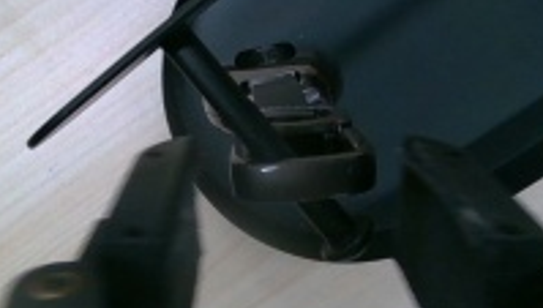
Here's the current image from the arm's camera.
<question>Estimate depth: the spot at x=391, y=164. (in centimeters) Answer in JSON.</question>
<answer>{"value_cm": 27.0}</answer>
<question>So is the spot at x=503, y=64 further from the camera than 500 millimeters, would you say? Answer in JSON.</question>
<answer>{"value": false}</answer>
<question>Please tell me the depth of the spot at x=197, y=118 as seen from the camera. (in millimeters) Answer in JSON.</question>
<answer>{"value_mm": 257}</answer>
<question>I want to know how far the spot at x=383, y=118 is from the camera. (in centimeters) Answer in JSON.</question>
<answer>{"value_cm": 26.5}</answer>
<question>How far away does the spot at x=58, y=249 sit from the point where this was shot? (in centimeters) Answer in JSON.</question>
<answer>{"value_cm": 28.0}</answer>
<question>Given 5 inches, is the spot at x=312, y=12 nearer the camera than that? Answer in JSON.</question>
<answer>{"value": false}</answer>
